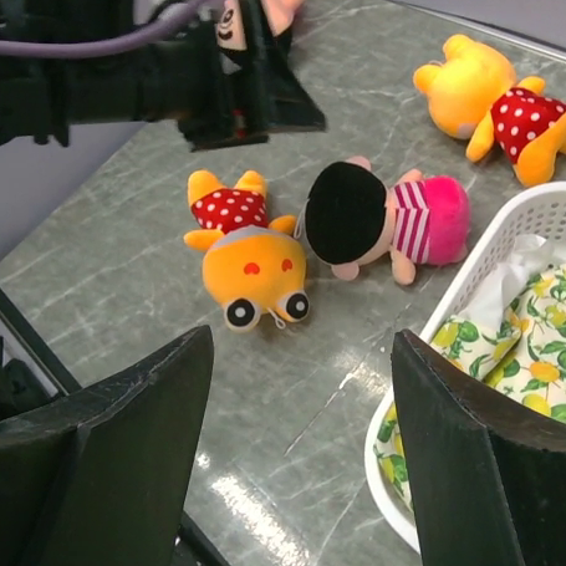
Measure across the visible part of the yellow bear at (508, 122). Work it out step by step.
Real size: about 17.3 cm
Opposite edges: (443, 63), (554, 163)
Size in pixels = sqrt((554 - 443)^2 + (163 - 63)^2) = 149 px
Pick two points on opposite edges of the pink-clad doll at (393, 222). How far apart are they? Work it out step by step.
Real size: about 17.4 cm
Opposite edges: (302, 212), (468, 231)
Size in pixels = sqrt((468 - 302)^2 + (231 - 212)^2) = 167 px
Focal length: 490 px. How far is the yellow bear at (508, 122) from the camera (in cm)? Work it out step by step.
Distance = focal length * real size / size in pixels = 490 * 17.3 / 149 = 56.9 cm
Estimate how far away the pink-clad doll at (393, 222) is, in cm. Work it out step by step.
Distance = focal length * real size / size in pixels = 490 * 17.4 / 167 = 51.1 cm
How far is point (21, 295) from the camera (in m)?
0.661
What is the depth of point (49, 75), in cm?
30.1
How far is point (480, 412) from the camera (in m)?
0.083
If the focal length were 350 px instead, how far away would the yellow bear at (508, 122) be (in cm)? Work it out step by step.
Distance = focal length * real size / size in pixels = 350 * 17.3 / 149 = 40.6 cm
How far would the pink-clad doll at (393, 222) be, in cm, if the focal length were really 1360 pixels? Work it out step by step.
Distance = focal length * real size / size in pixels = 1360 * 17.4 / 167 = 141.7 cm
